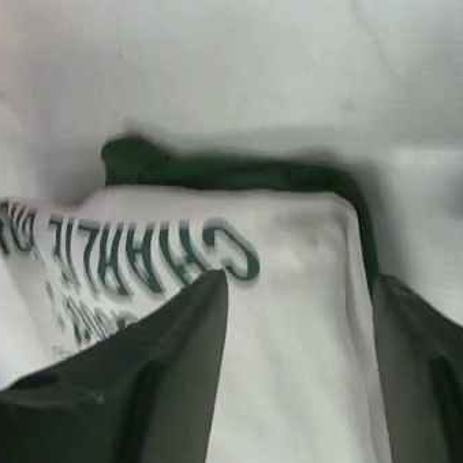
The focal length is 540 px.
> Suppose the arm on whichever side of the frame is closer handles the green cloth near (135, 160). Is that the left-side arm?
Yes
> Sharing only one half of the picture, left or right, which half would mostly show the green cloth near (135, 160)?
Left
